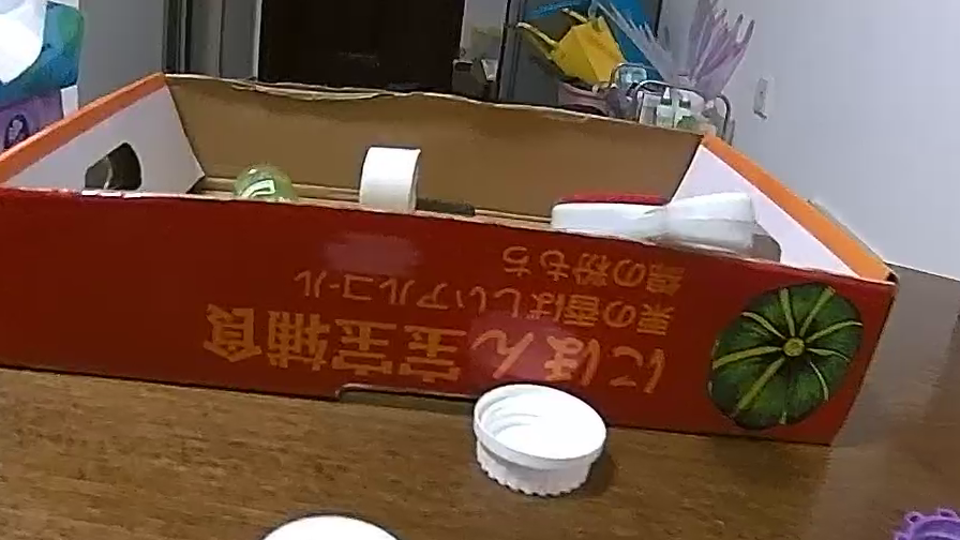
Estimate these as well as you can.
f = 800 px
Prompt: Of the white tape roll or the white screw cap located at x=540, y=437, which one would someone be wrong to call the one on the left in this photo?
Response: The white screw cap

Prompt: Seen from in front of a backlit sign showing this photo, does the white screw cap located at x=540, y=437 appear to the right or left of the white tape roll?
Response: Right

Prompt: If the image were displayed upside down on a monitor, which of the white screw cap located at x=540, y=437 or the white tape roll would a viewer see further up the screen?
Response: The white screw cap

